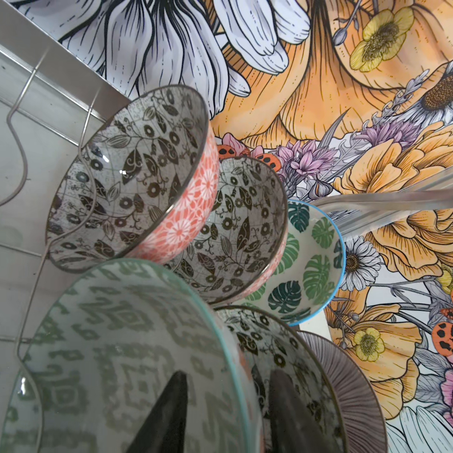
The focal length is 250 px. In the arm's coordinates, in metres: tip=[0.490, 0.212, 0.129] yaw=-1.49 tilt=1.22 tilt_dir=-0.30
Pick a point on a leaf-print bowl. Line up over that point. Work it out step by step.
Leaf-print bowl: pixel (151, 154)
Spot straight below the gripper: (93, 401)
Gap right in the image: about -0.025 m, ignoring height (the point only appears right of the landing spot because of the viewpoint)
Gap up in the image: about 0.147 m
Image right, in the arm's axes = (cos(yaw), sin(yaw)) = (cos(-1.49), sin(-1.49)) = (0.081, -0.997)
Image up, in the arm's axes = (-sin(yaw), cos(yaw)) = (0.997, 0.081)
Move = gap right * image right + gap up * image up = -0.025 * (0.081, -0.997) + 0.147 * (0.997, 0.081) = (0.145, 0.037) m
New position = tip + move = (0.490, 0.212) + (0.145, 0.037) = (0.635, 0.249) m
Distance to move = sqrt(0.145^2 + 0.037^2) = 0.150 m
Lined up before moving (within 0.02 m)? 0.150 >= 0.02, so no
